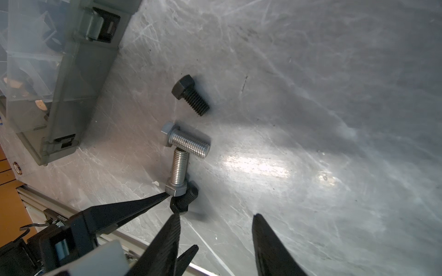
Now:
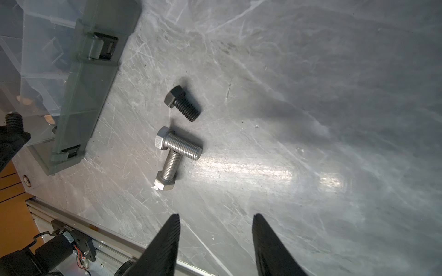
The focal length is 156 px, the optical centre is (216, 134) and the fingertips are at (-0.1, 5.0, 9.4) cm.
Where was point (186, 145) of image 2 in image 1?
[193, 142]
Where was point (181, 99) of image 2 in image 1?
[190, 90]
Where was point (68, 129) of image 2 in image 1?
[61, 117]
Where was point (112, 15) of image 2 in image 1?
out of view
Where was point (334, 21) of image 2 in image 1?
[378, 8]
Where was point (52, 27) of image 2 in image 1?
[43, 1]
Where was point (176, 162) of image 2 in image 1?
[183, 163]
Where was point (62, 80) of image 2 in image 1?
[55, 62]
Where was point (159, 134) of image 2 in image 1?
[163, 130]
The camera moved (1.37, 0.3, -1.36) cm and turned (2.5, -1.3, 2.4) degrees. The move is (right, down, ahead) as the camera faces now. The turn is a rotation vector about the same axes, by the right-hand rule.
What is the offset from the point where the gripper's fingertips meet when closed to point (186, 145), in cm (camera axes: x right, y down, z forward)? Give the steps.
In image 1: (193, 142)
Lens distortion: small
Without the rotation = (193, 142) rotated by (-2.5, 1.3, -2.4) degrees = (197, 150)
Shift in x = 197 - 186 = 11 px
Pixels from centre = 197 - 216 = -19 px
Depth = (focal length · move right - pixels from centre · move ahead) / shift = (156 · 1.37 - (-19) · (-1.36)) / 11 = (213.72 - 25.84) / 11 = 187.88 / 11 = 17.1 cm
Right of the camera = (x - centre x) · depth / focal length = (186 - 216) · 17.1 / 156 = -3.3 cm
Down from the camera = (y - centre y) · depth / focal length = (145 - 134) · 17.1 / 156 = 1.2 cm
Offset = (right, down, depth) - fingertips = (-3.3, 1.2, 17.1) - (-0.1, 5.0, 9.4) = (-3.2, -3.8, 7.7) cm
Would the fingertips close on that exact spot? no
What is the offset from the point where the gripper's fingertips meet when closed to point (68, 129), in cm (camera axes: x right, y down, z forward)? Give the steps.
In image 1: (61, 117)
Lens distortion: small
Without the rotation = (61, 117) rotated by (-2.5, 1.3, -2.4) degrees = (68, 130)
Shift in y = 130 - 129 = 1 px, too small to triangulate
Depth ≈ 20.7 cm
Right of the camera ≈ -19.8 cm
Down from the camera ≈ -0.5 cm
Offset = (right, down, depth) - fingertips = (-19.8, -0.5, 20.7) - (-0.1, 5.0, 9.4) = (-19.7, -5.5, 11.3) cm
Would the fingertips close on that exact spot? no
